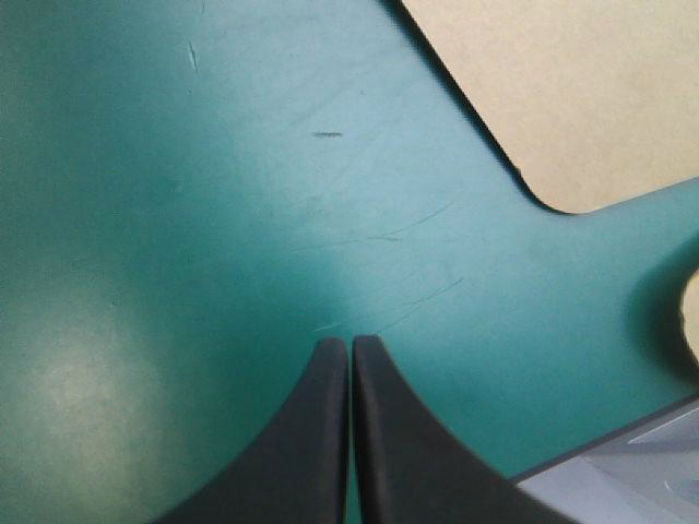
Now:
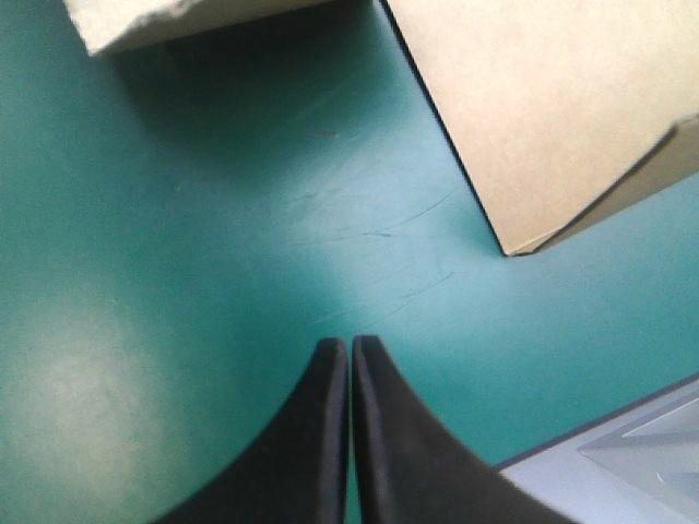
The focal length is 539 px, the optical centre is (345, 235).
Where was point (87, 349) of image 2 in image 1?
[83, 356]
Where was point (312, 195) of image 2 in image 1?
[317, 198]
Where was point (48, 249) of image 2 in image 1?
[44, 251]
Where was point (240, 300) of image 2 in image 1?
[242, 306]
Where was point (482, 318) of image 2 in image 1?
[492, 326]
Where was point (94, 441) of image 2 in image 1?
[89, 452]
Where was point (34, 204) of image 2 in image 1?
[30, 205]
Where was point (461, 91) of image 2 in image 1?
[471, 90]
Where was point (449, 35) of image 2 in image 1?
[459, 33]
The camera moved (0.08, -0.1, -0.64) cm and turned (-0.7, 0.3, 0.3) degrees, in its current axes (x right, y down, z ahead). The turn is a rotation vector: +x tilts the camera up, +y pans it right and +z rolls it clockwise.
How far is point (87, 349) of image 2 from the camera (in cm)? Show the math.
Match in image 1: (83, 356)
Lens distortion: small
Corrected for the turn = (83, 356) rotated by (0.7, -0.3, -0.3) degrees = (81, 351)
Parallax in x = 81 - 87 = -6 px, too small to triangulate
Depth ≈ 17.9 cm
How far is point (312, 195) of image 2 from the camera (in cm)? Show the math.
Match in image 1: (317, 198)
Lens distortion: small
Corrected for the turn = (317, 198) rotated by (0.7, -0.3, -0.3) degrees = (314, 192)
Parallax in y = 192 - 195 = -3 px, too small to triangulate
Depth ≈ 18.7 cm
